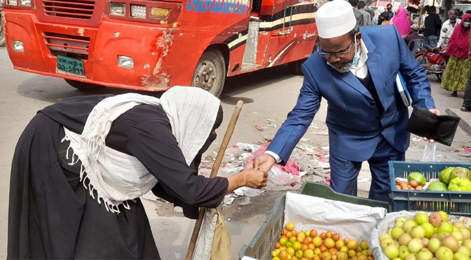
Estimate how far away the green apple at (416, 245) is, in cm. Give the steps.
Edges: (407, 245), (423, 245)
Real span ~ 7.2 cm
Span in the image = 423 - 407 = 16 px
Focal length ~ 490 px
Distance = focal length * real span / span in the image = 490 * 7.2 / 16 = 220.5 cm
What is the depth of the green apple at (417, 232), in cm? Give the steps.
Edges: (410, 232), (425, 232)
Real span ~ 6.8 cm
Span in the image = 425 - 410 = 15 px
Distance = focal length * real span / span in the image = 490 * 6.8 / 15 = 222.1 cm
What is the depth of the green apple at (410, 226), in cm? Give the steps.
Edges: (403, 229), (414, 220)
Real span ~ 6.6 cm
Span in the image = sqrt((414 - 403)**2 + (229 - 220)**2) = 14 px
Distance = focal length * real span / span in the image = 490 * 6.6 / 14 = 231.0 cm
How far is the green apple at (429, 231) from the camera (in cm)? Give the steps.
Edges: (425, 222), (430, 237)
Real span ~ 7.3 cm
Span in the image = sqrt((430 - 425)**2 + (237 - 222)**2) = 16 px
Distance = focal length * real span / span in the image = 490 * 7.3 / 16 = 223.6 cm
